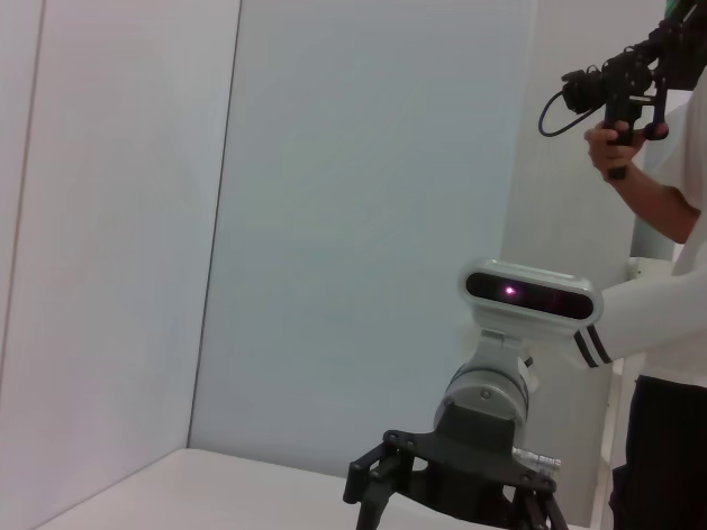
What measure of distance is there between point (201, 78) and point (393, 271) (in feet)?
1.137

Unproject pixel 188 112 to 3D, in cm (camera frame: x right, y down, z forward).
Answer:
(-19.8, -18.3, 82.6)

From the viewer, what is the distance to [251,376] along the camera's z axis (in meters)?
0.936

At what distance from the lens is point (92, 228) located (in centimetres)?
66.4

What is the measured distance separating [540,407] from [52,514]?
149.6cm

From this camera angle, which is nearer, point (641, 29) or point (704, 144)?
point (704, 144)

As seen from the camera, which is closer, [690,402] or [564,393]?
[690,402]

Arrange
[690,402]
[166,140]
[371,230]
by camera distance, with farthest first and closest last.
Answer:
[690,402] > [371,230] > [166,140]

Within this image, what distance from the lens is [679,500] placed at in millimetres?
1084

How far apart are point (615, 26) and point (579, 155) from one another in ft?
1.187

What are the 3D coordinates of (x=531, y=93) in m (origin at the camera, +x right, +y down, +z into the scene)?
(0.491, -0.475, 1.917)

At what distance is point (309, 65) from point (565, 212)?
1.182 metres

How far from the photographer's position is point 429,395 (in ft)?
2.972

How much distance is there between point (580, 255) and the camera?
190.6cm

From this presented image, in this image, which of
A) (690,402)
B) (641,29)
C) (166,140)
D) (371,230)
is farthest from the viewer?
(641,29)

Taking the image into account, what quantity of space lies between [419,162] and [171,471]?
0.505 metres

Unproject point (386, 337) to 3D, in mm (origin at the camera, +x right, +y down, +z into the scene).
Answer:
(44, 97, 917)

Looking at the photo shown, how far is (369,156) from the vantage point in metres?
0.919

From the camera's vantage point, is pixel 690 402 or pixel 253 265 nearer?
pixel 253 265

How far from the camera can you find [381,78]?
91.5 cm

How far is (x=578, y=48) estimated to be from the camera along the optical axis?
6.254 ft

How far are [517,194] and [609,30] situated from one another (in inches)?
19.94

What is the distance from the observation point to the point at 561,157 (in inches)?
75.17
